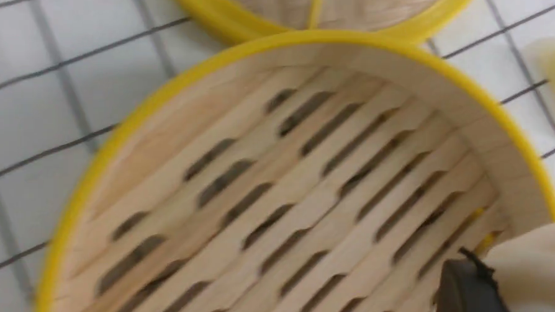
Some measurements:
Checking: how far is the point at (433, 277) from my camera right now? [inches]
Its depth is about 10.3 in.
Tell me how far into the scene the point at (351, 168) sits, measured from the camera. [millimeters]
Around 270 mm.
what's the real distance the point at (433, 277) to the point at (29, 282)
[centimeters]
18.3 cm
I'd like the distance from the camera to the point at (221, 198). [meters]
Depth: 0.257 m.
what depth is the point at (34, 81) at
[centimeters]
Its depth is about 27.5 cm.
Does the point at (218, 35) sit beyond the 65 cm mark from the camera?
no
